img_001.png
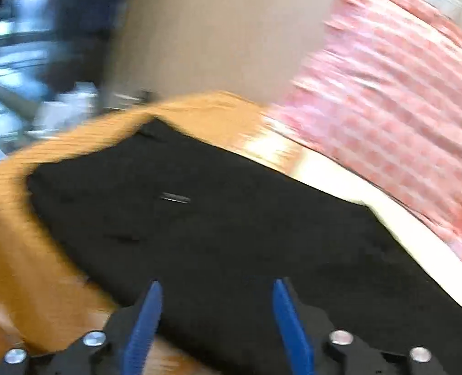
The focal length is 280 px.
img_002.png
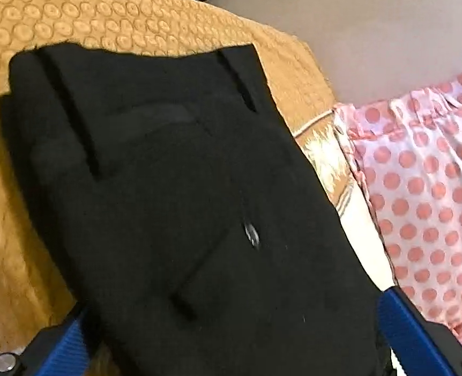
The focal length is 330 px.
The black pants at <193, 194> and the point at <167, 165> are 1.7cm apart.
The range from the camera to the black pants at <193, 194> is 13.3cm.
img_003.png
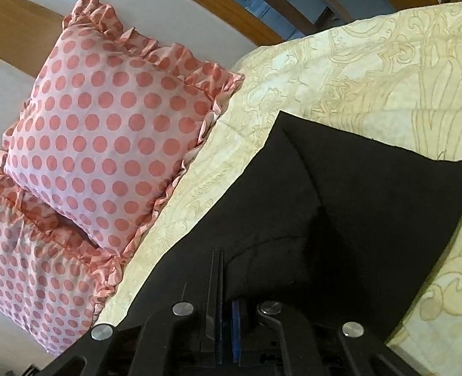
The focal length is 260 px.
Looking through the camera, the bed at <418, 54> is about 12.3cm away.
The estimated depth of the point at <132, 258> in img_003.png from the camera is 46.0cm.
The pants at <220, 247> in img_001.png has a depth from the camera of 20.8cm.
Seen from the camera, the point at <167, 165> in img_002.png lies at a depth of 12.3cm.
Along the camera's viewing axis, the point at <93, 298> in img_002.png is 8.6cm out.
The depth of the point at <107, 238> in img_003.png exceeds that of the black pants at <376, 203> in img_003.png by 35.2cm.
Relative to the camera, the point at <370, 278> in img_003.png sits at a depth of 9.8cm.
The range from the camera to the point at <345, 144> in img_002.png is 46.8cm.
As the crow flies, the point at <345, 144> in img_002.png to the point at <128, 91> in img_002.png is 40.7cm.
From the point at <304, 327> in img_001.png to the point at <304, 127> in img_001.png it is 50.6cm.
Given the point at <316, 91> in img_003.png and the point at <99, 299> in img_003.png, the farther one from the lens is the point at <99, 299> in img_003.png.
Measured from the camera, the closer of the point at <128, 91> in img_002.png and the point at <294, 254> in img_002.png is the point at <128, 91> in img_002.png.
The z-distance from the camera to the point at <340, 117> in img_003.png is 16.6cm.
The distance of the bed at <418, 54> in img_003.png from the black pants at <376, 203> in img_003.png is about 11.0cm.
